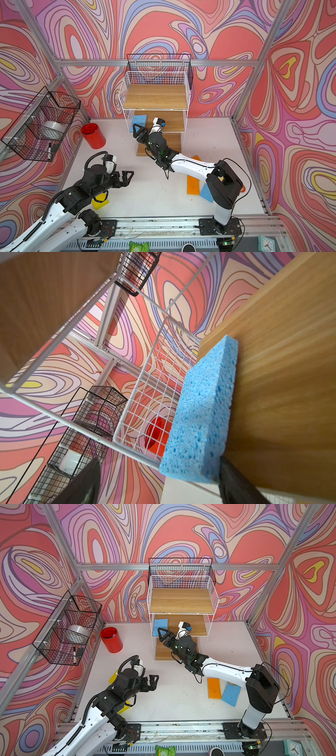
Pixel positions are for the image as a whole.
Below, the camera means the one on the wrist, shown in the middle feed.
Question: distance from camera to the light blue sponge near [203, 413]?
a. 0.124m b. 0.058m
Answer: a

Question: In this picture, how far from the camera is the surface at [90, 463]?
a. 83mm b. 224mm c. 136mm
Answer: a

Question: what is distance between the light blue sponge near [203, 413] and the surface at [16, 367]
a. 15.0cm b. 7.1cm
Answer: a

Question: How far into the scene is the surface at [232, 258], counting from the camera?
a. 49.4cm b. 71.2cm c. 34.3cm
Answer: c

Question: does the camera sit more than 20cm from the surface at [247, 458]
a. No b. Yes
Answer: a

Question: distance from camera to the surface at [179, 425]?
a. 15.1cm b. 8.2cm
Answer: a

